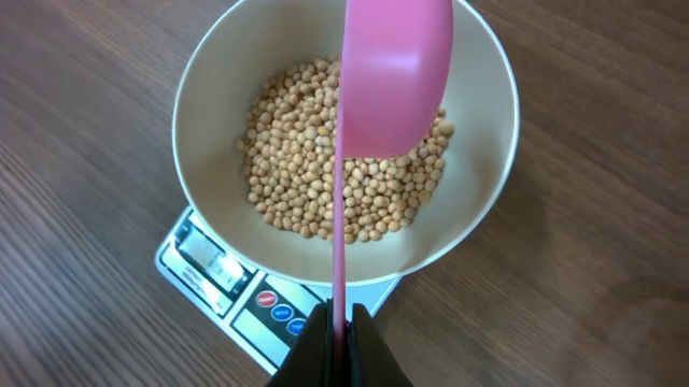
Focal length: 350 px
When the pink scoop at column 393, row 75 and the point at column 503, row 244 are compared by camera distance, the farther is the point at column 503, row 244.
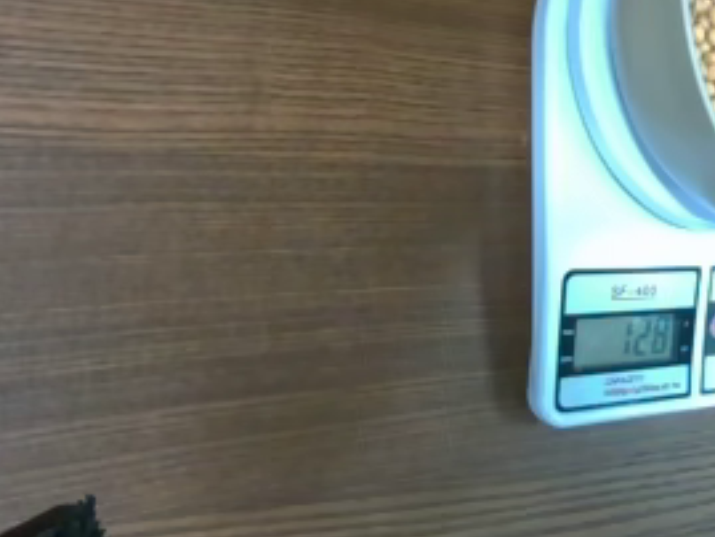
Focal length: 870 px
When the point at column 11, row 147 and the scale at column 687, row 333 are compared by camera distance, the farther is the scale at column 687, row 333.
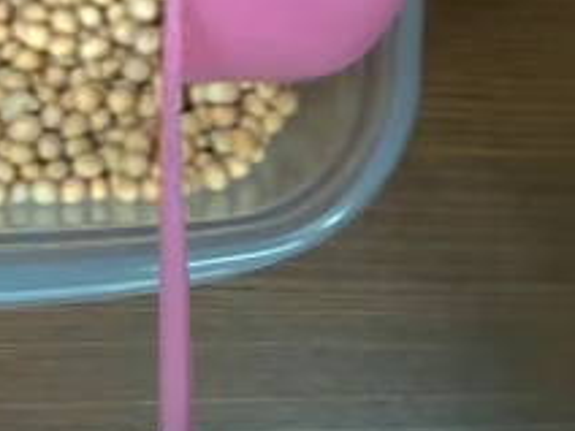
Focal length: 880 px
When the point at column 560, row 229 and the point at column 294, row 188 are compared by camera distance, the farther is the point at column 560, row 229.
